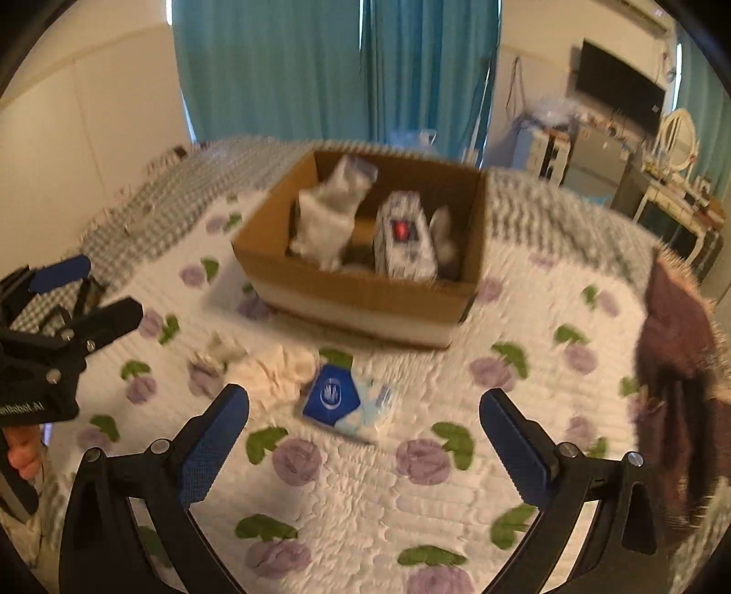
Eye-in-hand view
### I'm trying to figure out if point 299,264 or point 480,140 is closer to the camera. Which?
Point 299,264.

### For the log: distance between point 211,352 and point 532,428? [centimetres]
Around 26.9cm.

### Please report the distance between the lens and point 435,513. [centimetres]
Around 17.2cm.

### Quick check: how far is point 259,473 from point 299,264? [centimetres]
Around 18.2cm.

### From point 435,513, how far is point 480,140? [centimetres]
Around 216.8cm.

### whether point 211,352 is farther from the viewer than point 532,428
Yes.

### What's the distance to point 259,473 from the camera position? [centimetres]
Around 20.2cm.

